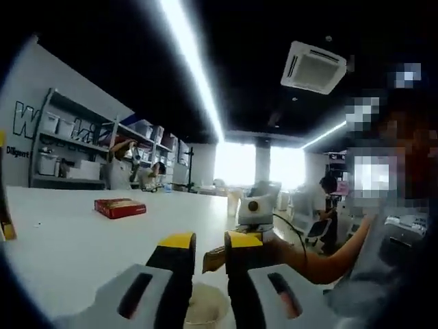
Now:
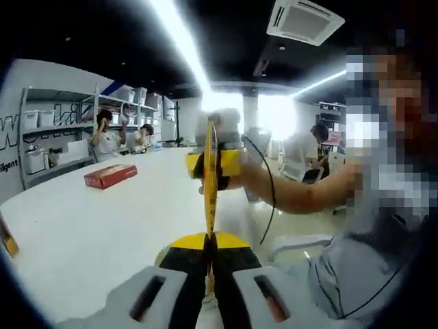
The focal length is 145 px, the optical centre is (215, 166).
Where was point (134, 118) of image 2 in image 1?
[148, 154]
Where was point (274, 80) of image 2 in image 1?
[286, 131]
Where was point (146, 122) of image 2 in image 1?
[159, 160]
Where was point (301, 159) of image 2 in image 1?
[309, 211]
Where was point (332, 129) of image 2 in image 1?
[341, 178]
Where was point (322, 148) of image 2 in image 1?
[331, 198]
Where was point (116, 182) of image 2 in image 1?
[125, 216]
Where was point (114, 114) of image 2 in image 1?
[130, 146]
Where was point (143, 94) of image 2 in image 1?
[160, 133]
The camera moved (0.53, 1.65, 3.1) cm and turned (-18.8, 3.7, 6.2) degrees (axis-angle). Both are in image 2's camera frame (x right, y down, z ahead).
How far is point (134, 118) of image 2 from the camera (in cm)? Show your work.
Match in image 1: (148, 154)
Lens distortion: too large to triangulate
Depth ~ 322.7 cm
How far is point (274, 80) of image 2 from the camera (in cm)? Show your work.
Match in image 1: (286, 131)
Lens distortion: too large to triangulate
Depth ~ 376.5 cm
